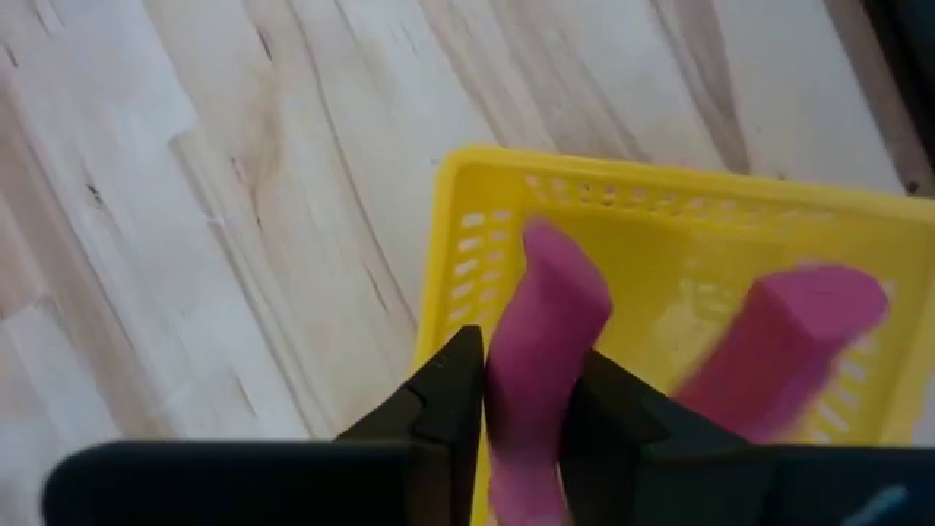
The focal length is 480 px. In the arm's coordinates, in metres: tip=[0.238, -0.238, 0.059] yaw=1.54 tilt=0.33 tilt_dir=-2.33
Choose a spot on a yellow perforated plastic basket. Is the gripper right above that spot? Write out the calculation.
Yellow perforated plastic basket: pixel (497, 249)
Where the gripper would land: (513, 344)
Error right in the image ≈ -0.014 m
Error up in the image ≈ 0.016 m
Image right, in the arm's axes = (cos(yaw), sin(yaw)) = (cos(1.54), sin(1.54)) = (0.031, 1.000)
Image up, in the arm's axes = (-sin(yaw), cos(yaw)) = (-1.000, 0.031)
Move = error right * image right + error up * image up = -0.014 * (0.031, 1.000) + 0.016 * (-1.000, 0.031) = (-0.016, -0.014) m
New position = tip + move = (0.238, -0.238) + (-0.016, -0.014) = (0.222, -0.252) m
Distance to move = sqrt((-0.016)^2 + (-0.014)^2) = 0.021 m
Lined up (within 0.02 m)? 0.021 >= 0.02, so no
